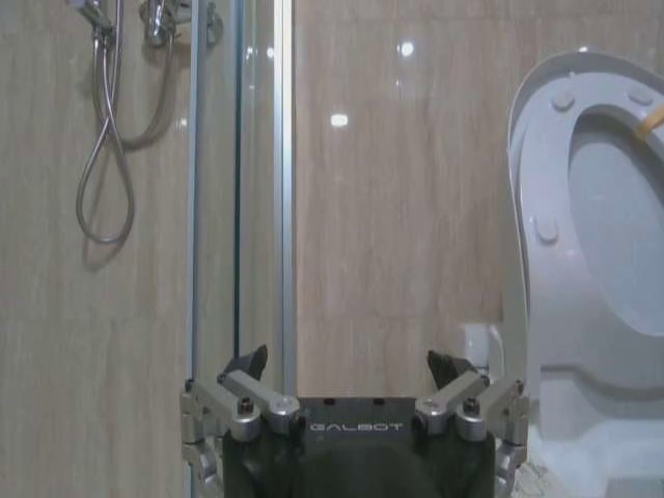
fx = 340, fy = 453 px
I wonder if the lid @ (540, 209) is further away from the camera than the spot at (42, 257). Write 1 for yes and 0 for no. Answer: 0
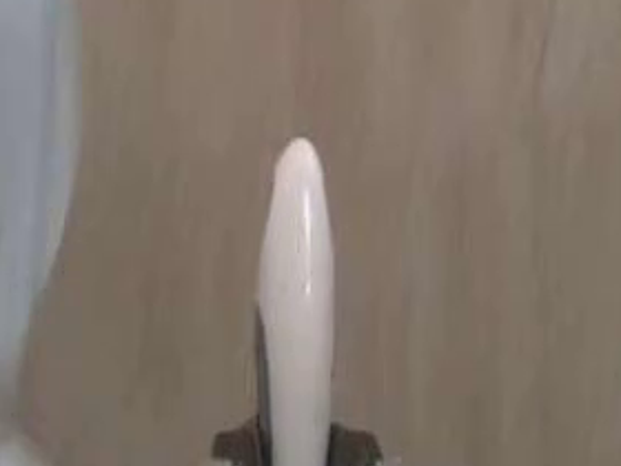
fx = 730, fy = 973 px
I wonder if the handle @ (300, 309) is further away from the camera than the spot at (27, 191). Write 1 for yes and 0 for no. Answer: 0
